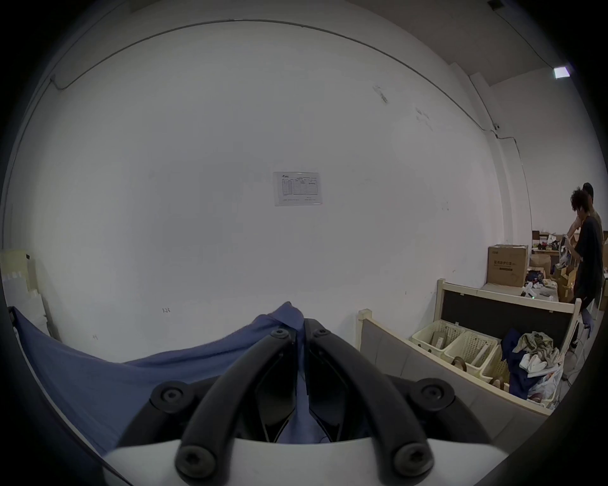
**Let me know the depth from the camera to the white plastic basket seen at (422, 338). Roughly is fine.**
about 1.10 m

